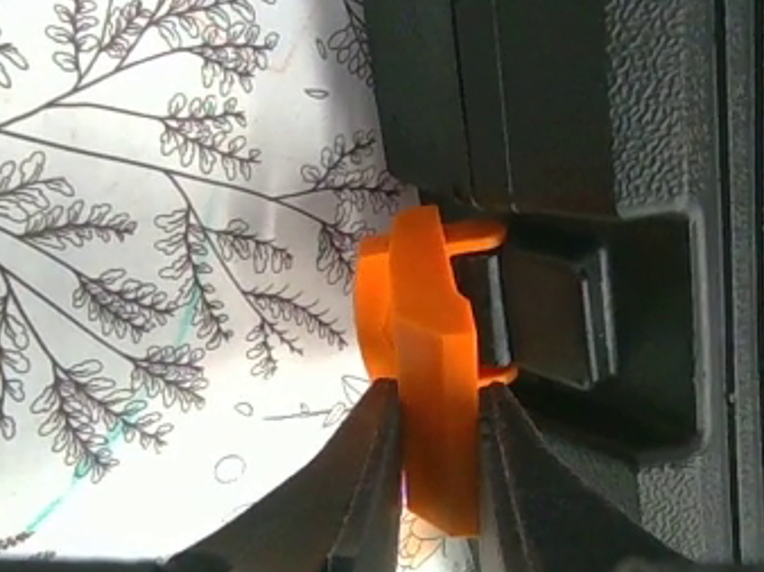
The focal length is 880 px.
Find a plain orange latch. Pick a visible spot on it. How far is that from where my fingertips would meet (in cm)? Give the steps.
Where the fingertips would meet: pixel (437, 400), depth ~ 14.9 cm
Plain orange latch: pixel (412, 310), depth ~ 12.9 cm
Forward = object depth - fingertip depth = 12.9 - 14.9 = -2.0 cm
Right of the fingertips ~ -0.3 cm
Down from the fingertips ~ -1.6 cm
Straight-line distance = sqrt(forward**2 + right**2 + down**2) = sqrt((-2.0)**2 + (-0.3)**2 + (-1.6)**2) = 2.6 cm
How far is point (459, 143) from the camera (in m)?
0.145
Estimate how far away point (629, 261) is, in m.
0.144
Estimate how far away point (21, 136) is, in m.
0.129
